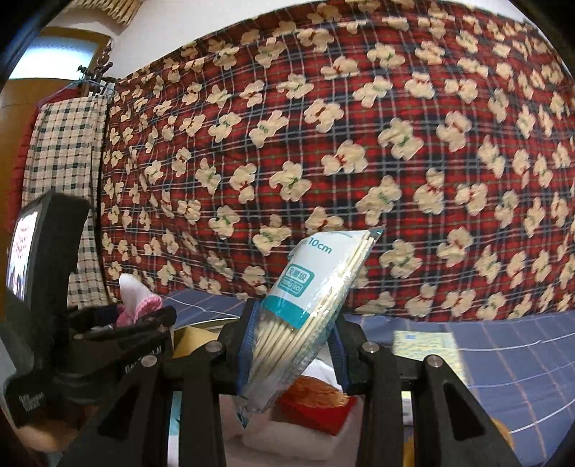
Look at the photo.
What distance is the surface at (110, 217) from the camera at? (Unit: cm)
63.0cm.
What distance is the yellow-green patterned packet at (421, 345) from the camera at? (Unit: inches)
8.7in.
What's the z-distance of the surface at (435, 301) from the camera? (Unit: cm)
35.7cm.
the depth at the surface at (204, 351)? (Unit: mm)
72mm.
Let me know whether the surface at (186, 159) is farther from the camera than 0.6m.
No.
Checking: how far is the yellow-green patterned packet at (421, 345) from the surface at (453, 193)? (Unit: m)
0.259m.
